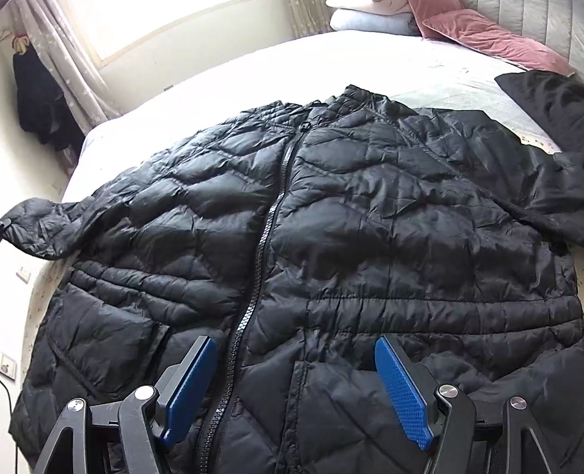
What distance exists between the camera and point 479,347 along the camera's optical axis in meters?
0.137

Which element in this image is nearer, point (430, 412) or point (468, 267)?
point (430, 412)

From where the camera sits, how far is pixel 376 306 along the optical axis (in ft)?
0.575

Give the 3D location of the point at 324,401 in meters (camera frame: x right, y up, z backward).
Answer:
(0.019, -0.093, -0.128)

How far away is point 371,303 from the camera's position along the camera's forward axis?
0.582 ft

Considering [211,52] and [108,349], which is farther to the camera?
[211,52]

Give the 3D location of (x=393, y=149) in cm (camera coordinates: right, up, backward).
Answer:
(12.1, 10.9, -29.1)

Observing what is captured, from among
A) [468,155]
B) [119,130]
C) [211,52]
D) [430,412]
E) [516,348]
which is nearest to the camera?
[430,412]

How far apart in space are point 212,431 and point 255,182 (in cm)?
24.9

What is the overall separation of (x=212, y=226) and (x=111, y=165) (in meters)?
0.531

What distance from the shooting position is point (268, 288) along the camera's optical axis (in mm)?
209

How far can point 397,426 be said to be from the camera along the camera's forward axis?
10.4cm

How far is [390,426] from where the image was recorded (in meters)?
0.106

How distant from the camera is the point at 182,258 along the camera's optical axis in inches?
9.56

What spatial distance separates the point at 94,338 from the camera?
0.595 ft

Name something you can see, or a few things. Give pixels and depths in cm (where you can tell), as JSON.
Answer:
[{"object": "zipper", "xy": [270, 225], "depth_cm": 25.1}, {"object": "pillows", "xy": [373, 7]}, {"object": "bed", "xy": [253, 68], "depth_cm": 81.2}]

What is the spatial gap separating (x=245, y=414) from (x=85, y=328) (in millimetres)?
182

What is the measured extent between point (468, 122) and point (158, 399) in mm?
438
